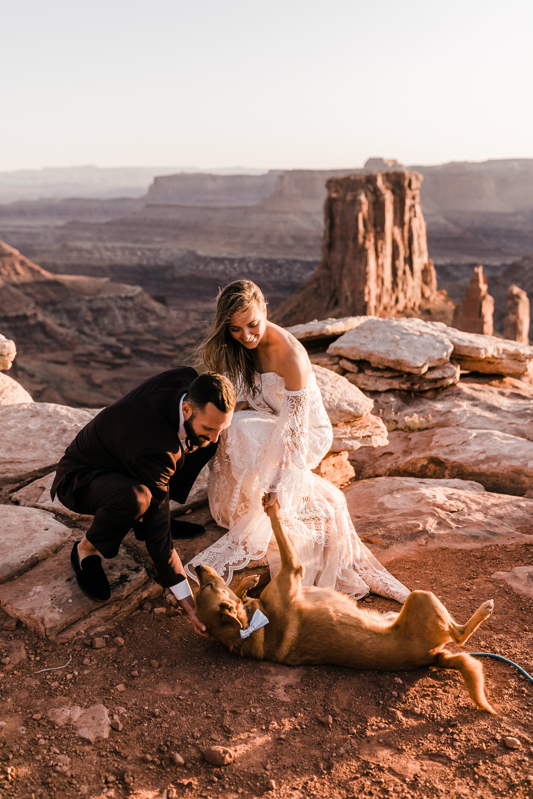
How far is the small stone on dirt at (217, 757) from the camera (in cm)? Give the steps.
Endpoints: (204, 752), (233, 759)
True size: about 12.0 cm
Size in the image = sqrt((233 - 204)^2 + (759 - 752)^2) = 30 px
Focal length: about 580 px
Depth = focal length * true size / size in the image = 580 * 12.0 / 30 = 232.0 cm
